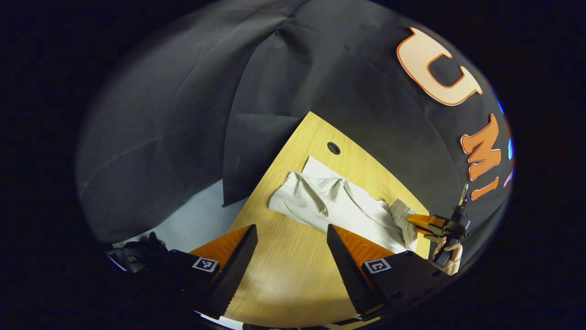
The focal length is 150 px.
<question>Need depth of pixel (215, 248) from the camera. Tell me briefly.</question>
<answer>Approximately 9.0 centimetres.</answer>
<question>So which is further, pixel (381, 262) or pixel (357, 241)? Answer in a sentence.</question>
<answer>Pixel (357, 241) is the more distant one.</answer>
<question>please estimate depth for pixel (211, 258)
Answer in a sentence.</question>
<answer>Pixel (211, 258) sits about 7.5 centimetres away.</answer>
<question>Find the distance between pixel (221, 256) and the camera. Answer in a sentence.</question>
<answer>I'd estimate 8.0 centimetres.</answer>
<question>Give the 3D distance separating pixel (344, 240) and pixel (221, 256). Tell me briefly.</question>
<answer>Looks like 10.4 centimetres.</answer>
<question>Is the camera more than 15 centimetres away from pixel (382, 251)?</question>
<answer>No</answer>
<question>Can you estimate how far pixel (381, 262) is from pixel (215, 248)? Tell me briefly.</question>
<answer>Best guess: 12.5 centimetres.</answer>
